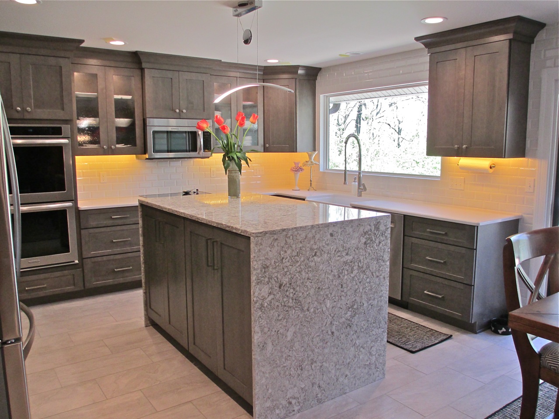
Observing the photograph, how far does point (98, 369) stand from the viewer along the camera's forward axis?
2.98 m

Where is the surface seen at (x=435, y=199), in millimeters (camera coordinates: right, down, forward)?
(1495, -98, 4402)

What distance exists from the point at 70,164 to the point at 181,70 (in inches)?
60.1

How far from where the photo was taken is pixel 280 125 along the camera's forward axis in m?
5.52

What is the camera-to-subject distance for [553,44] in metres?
3.43

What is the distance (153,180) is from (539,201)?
380 cm

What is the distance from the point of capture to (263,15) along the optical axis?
321cm

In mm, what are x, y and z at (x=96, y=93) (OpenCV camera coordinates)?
(-1778, -1125, 4461)

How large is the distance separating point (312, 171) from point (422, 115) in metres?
1.74

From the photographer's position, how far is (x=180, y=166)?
5.33m

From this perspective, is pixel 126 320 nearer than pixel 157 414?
No

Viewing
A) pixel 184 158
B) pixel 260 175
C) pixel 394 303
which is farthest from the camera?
pixel 260 175

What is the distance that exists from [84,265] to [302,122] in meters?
2.91

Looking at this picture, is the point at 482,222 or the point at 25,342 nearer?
the point at 25,342

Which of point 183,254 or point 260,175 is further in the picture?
point 260,175

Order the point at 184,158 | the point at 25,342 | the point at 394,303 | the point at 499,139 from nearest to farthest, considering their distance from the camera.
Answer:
the point at 25,342
the point at 499,139
the point at 394,303
the point at 184,158

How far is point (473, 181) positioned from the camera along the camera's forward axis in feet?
13.3

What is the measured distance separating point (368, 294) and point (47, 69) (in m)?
3.37

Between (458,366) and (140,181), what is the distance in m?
3.68

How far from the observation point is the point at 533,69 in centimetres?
355

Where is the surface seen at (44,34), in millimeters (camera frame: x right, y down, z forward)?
(-1962, -1463, 3834)

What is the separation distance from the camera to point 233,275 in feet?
7.84

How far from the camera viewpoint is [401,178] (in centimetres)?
471
